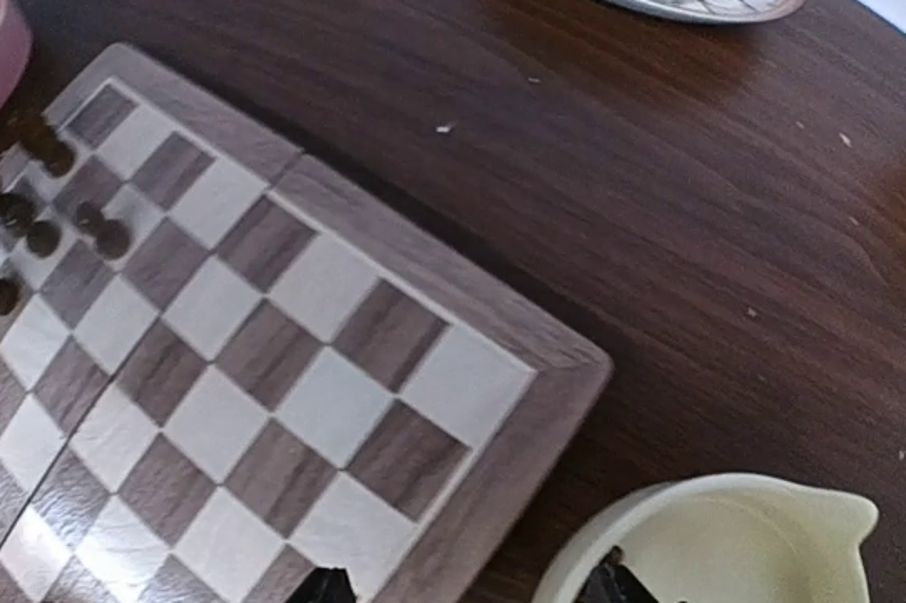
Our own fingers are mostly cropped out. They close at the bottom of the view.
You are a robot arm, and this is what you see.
distance, fingertips to the cream bowl at (719, 592): 0.137 m.
